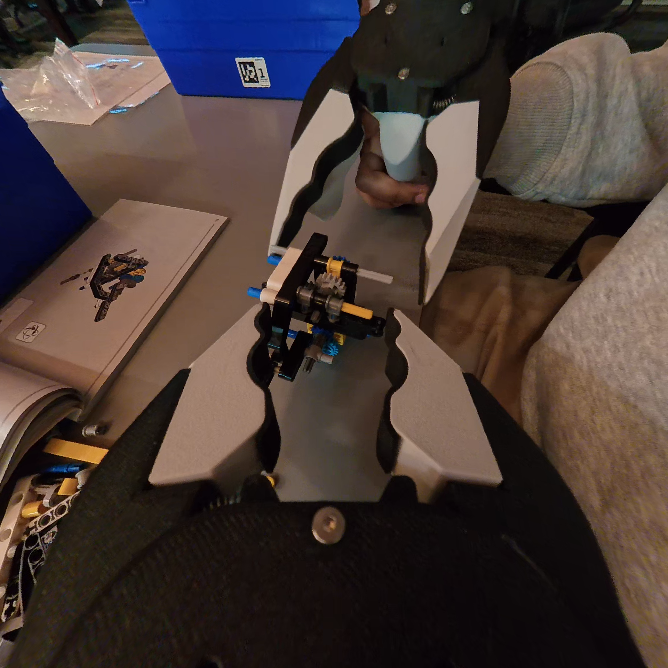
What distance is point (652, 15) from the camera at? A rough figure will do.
Approximately 92 inches
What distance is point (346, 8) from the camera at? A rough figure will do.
Approximately 12 inches
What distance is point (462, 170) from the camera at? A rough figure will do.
Approximately 5 inches
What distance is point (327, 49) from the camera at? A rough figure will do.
Approximately 13 inches
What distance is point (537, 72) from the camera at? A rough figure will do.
Approximately 8 inches
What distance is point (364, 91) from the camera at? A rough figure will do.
Approximately 6 inches
